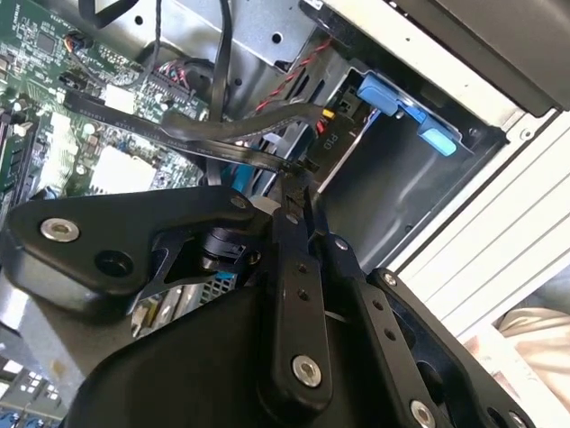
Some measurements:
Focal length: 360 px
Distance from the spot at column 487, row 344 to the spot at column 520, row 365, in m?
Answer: The spot at column 520, row 365 and the spot at column 487, row 344 are 0.057 m apart.
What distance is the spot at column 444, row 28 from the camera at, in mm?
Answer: From the viewpoint of this photo, the spot at column 444, row 28 is 116 mm away.
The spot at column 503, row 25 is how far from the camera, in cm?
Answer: The spot at column 503, row 25 is at a depth of 11.6 cm.
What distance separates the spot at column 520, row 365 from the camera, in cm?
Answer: Seen from the camera, the spot at column 520, row 365 lies at a depth of 59.6 cm.
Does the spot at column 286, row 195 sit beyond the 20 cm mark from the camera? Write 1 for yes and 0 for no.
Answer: 0
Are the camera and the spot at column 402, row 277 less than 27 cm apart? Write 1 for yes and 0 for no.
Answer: 0
